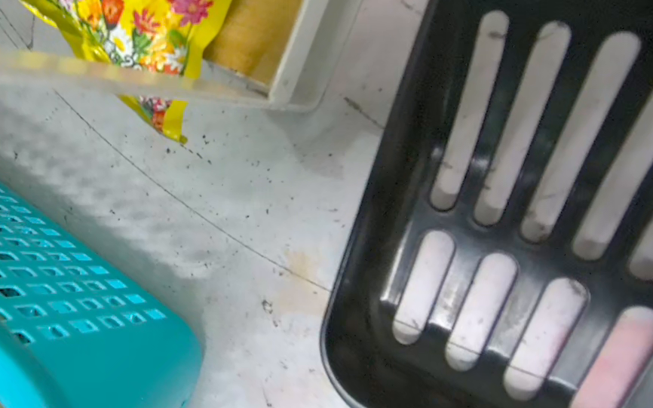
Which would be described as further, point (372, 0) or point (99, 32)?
point (372, 0)

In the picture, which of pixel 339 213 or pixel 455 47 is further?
pixel 339 213

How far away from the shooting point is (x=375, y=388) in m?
0.160

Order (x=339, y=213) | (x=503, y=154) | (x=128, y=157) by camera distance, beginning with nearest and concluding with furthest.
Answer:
1. (x=503, y=154)
2. (x=339, y=213)
3. (x=128, y=157)

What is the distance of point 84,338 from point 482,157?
0.121 metres

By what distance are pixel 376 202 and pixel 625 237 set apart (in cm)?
5.7

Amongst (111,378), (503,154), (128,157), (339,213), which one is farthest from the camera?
(128,157)

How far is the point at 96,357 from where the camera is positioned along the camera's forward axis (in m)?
0.133

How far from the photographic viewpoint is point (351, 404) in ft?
0.508

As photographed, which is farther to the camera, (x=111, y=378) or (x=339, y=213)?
(x=339, y=213)

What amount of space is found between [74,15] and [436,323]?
0.140 m

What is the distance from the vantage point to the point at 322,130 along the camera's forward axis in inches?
6.98

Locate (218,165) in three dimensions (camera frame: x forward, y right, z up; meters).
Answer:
(0.191, -0.042, 0.014)

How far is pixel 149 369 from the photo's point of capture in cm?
15.3

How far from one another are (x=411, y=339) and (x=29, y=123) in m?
0.195

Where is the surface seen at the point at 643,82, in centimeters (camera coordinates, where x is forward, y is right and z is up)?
(13.1, 6.2, 2.3)

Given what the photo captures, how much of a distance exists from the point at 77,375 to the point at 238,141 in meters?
0.099

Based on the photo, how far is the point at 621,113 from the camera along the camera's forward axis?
0.138m

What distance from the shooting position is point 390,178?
14.8 cm

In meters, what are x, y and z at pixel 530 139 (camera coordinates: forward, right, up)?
(0.151, 0.048, 0.015)

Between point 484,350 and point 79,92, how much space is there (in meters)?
0.182

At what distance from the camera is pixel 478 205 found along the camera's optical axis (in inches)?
6.33

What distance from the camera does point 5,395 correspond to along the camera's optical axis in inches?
3.94
